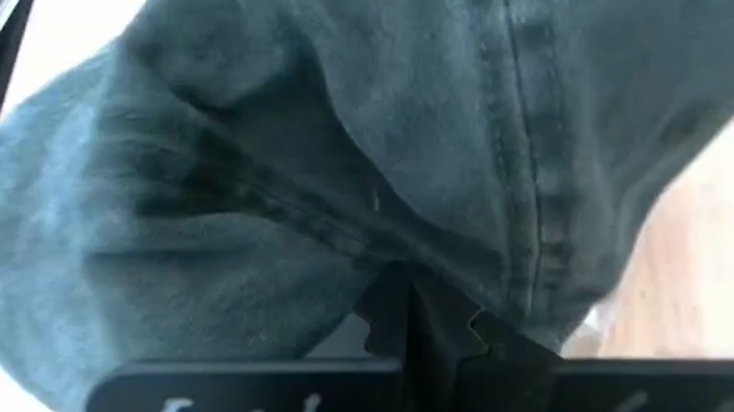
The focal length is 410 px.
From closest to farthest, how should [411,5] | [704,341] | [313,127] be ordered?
1. [411,5]
2. [313,127]
3. [704,341]

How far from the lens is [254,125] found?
0.099 meters

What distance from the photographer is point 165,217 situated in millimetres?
94

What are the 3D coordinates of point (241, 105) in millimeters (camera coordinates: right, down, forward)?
(-30, -24, 97)

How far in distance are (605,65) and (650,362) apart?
63 mm

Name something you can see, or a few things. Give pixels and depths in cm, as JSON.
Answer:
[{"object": "dark teal hat", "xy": [378, 145], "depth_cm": 8.9}]

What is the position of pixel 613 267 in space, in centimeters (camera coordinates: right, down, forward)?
(6.2, 1.5, 10.1)

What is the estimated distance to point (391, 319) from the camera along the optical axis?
7.1 cm

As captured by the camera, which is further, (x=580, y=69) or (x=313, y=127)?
(x=313, y=127)

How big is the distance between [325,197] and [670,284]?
5.38 inches

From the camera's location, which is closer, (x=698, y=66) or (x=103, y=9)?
(x=698, y=66)

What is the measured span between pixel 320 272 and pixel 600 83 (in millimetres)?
73

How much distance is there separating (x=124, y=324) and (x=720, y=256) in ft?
0.637

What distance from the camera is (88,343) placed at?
9.2 centimetres

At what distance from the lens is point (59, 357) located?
0.096 metres

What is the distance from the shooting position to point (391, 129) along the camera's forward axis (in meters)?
0.087

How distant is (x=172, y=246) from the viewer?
93 mm

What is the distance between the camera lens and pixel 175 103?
9.7cm
